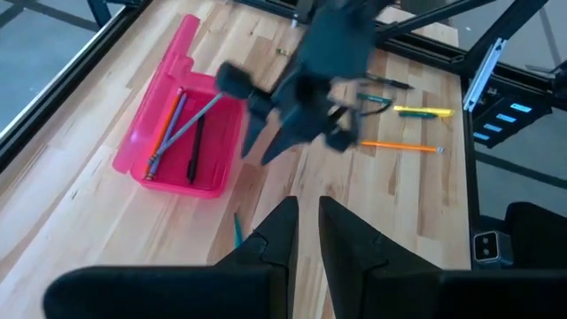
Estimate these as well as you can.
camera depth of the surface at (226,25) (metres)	0.63
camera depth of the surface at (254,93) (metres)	0.34
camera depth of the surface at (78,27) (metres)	1.65
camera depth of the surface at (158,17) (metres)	0.61
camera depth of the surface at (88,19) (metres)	1.70
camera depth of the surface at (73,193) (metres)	0.41
